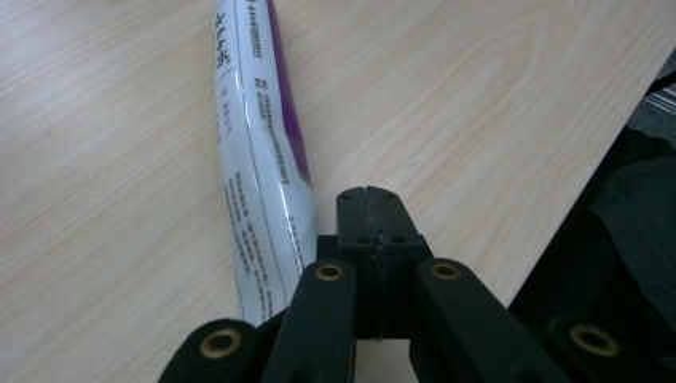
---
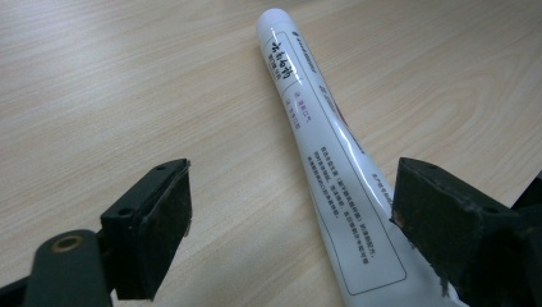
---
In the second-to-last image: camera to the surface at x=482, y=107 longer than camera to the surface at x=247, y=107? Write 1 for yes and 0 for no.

1

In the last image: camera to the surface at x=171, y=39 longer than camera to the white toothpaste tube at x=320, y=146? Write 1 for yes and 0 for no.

1

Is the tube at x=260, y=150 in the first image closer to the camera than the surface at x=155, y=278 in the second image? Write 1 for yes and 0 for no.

0

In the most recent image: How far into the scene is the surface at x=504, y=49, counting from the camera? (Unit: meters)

0.245 m

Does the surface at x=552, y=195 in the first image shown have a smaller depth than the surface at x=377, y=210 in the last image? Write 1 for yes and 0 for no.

0

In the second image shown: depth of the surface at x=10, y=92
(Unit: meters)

0.165 m

